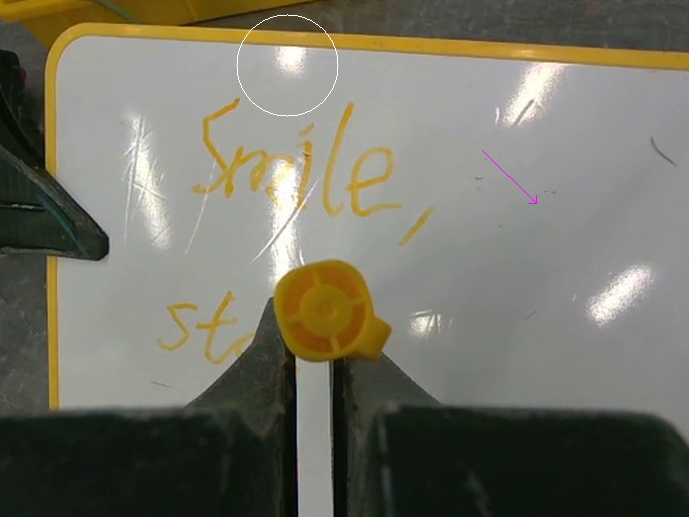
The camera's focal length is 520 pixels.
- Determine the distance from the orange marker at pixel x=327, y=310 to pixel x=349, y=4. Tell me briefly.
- Roughly 18.3 inches in a straight line.
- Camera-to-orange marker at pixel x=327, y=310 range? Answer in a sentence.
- Its depth is about 3.7 inches.
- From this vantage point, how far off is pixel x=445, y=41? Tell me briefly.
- Somewhere near 7.7 inches.
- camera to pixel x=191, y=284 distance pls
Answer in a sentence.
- It's roughly 9.7 inches from the lens.
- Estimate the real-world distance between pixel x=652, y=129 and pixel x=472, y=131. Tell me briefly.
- Roughly 2.4 inches in a straight line.
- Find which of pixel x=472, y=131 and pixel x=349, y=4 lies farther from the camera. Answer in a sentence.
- My answer is pixel x=349, y=4.
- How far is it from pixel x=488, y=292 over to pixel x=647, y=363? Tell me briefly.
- Looks like 2.5 inches.
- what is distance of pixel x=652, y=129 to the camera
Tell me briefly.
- 7.2 inches from the camera.
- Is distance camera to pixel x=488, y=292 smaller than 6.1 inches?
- nope
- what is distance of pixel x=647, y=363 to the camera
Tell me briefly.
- Looks like 7.8 inches.
